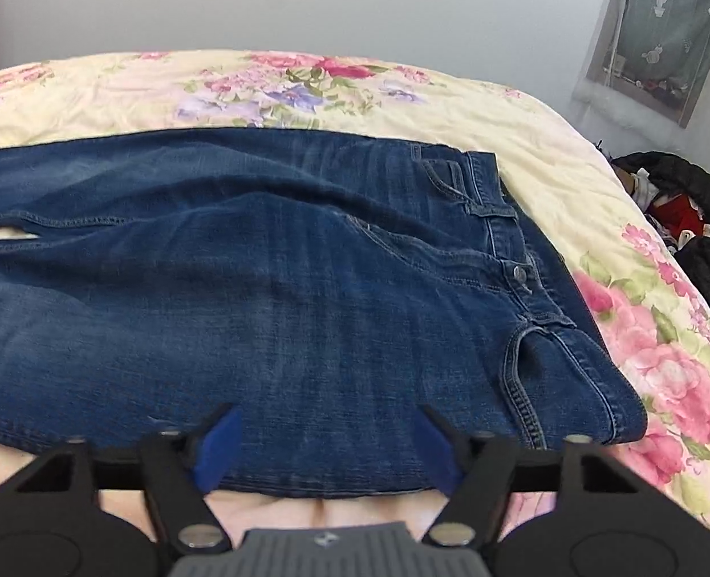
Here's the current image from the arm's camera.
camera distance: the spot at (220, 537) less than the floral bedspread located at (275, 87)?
Yes.

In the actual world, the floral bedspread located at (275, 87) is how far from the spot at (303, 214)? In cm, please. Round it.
Roughly 45 centimeters in a straight line.

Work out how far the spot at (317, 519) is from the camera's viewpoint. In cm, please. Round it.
Maybe 21 centimeters.

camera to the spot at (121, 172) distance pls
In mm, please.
Close to 428 millimeters.

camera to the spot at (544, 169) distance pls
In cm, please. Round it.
Approximately 57 centimeters.

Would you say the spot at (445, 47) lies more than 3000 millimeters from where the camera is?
No.

